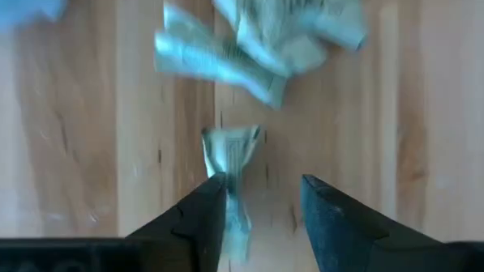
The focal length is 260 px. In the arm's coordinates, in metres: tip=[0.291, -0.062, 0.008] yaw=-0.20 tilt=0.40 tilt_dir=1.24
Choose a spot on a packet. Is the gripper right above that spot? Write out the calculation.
Packet: pixel (229, 143)
Where the gripper would land: (263, 184)
Gap right in the image ~ -0.015 m
Gap up in the image ~ 0.018 m
Image right, in the arm's axes = (cos(yaw), sin(yaw)) = (cos(-0.20), sin(-0.20)) = (0.980, -0.199)
Image up, in the arm's axes = (-sin(yaw), cos(yaw)) = (0.199, 0.980)
Move = gap right * image right + gap up * image up = -0.015 * (0.980, -0.199) + 0.018 * (0.199, 0.980) = (-0.011, 0.021) m
Target = tip + move = (0.291, -0.062) + (-0.011, 0.021) = (0.280, -0.041) m
Length of the move = sqrt((-0.011)**2 + 0.021**2) = 0.024 m
Lined up (within 0.02 m)? 0.024 >= 0.02, so no
